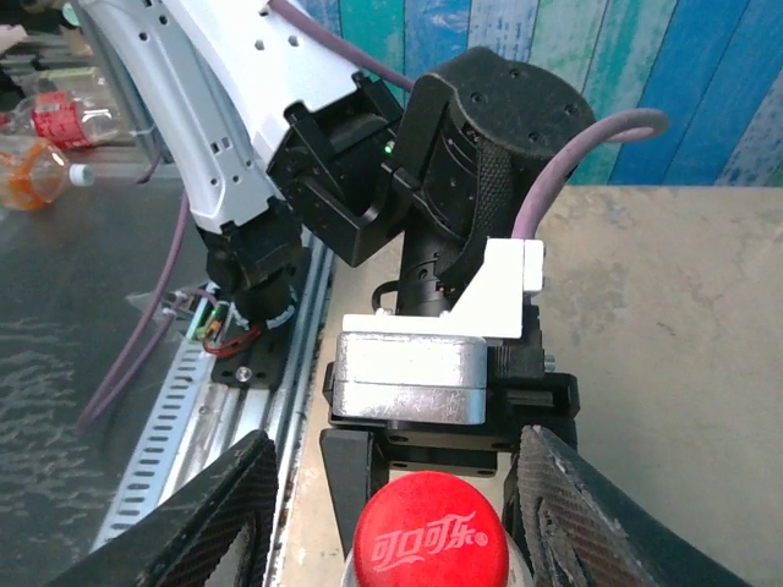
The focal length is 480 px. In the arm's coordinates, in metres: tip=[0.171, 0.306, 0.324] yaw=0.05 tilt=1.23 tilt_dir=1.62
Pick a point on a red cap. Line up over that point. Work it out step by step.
Red cap: at (428, 531)
Where the gripper would land: (399, 460)
Offset right in the image ≈ 0.005 m
Offset up in the image ≈ -0.014 m
Image right, in the arm's axes = (cos(yaw), sin(yaw)) = (cos(0.05), sin(0.05)) = (0.999, 0.050)
Image up, in the arm's axes = (-sin(yaw), cos(yaw)) = (-0.050, 0.999)
Move = offset right * image right + offset up * image up = 0.005 * (0.999, 0.050) + (-0.014) * (-0.050, 0.999) = (0.006, -0.014) m
Target = tip + move = (0.171, 0.306) + (0.006, -0.014) = (0.177, 0.292) m
Length of the move = sqrt(0.006^2 + (-0.014)^2) = 0.015 m
Lined up to begin with (within 0.02 m)? 0.015 < 0.02, so yes
